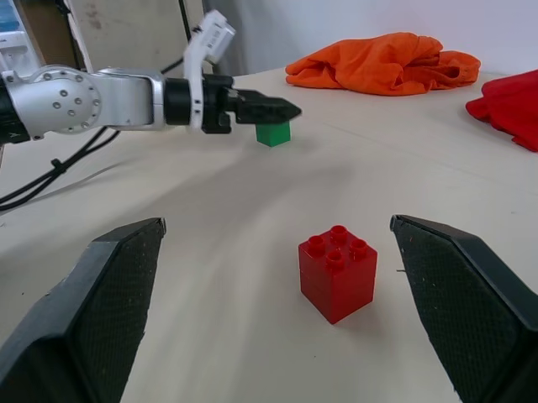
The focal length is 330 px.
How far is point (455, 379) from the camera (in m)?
0.071
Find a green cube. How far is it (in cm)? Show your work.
Location: (270, 134)
Endpoints: (256, 136), (290, 133)
Apparent span = √((290 − 256)² + (136 − 133)²) = 34 px
Physical span ≈ 4.2 cm
Depth = focal length × physical span ÷ apparent span = 330 × 4.2 ÷ 34 = 40.8 cm
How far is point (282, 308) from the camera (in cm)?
19.8
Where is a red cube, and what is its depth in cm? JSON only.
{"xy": [337, 260], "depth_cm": 16.9}
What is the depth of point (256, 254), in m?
0.241
